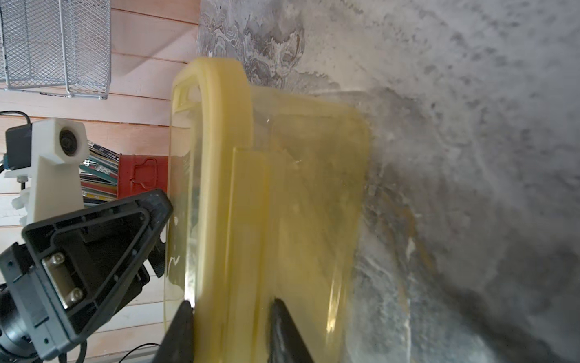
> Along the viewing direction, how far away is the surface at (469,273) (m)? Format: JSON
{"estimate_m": 0.092}
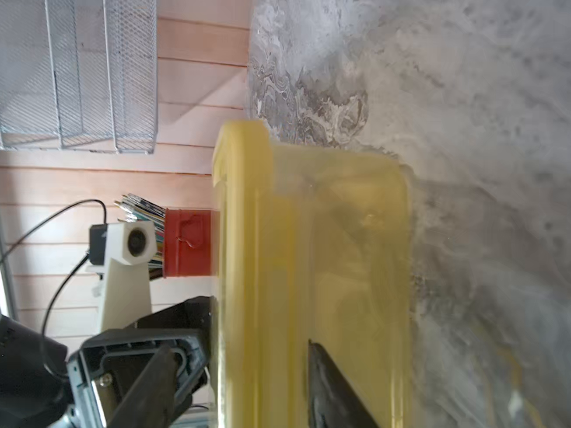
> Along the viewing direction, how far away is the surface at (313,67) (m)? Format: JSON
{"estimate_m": 0.206}
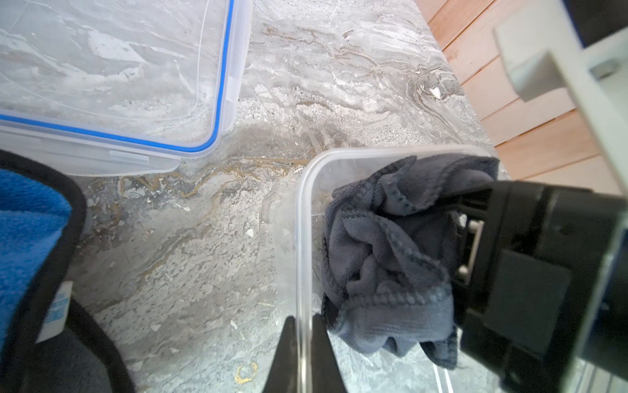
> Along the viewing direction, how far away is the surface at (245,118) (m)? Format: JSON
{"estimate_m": 0.186}
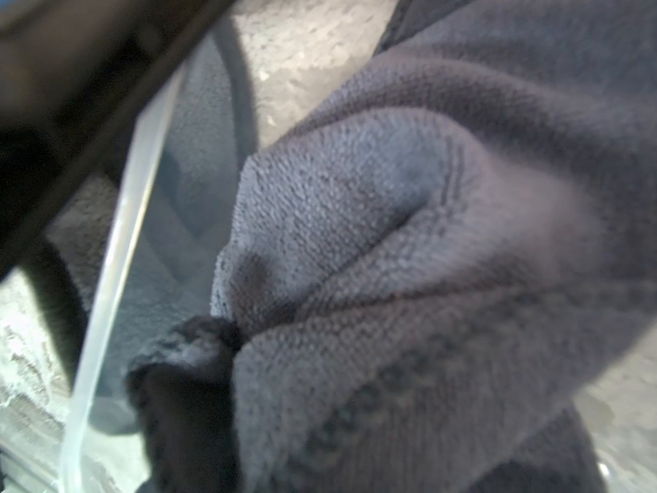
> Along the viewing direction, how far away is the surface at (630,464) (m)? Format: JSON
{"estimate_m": 0.105}
